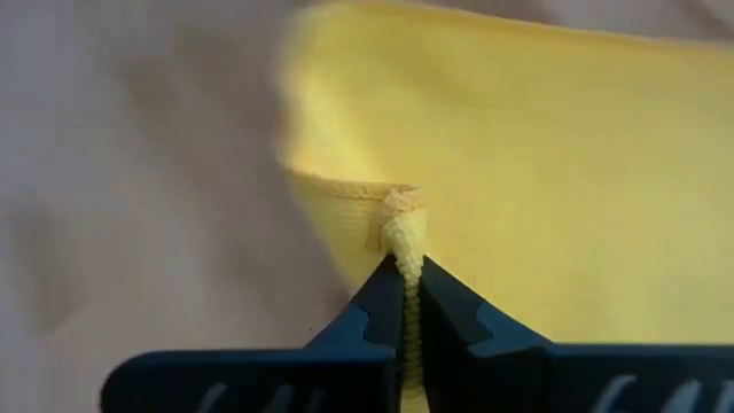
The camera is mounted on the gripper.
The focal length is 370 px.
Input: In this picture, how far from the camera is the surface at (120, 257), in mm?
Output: 197 millimeters
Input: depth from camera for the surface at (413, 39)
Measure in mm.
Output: 183 millimeters
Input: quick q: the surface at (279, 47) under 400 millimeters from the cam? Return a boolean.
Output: True
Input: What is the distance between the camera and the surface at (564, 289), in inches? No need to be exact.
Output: 6 inches
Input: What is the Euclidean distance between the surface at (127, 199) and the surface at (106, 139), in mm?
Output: 42 millimeters
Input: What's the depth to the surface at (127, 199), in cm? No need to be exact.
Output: 20 centimeters
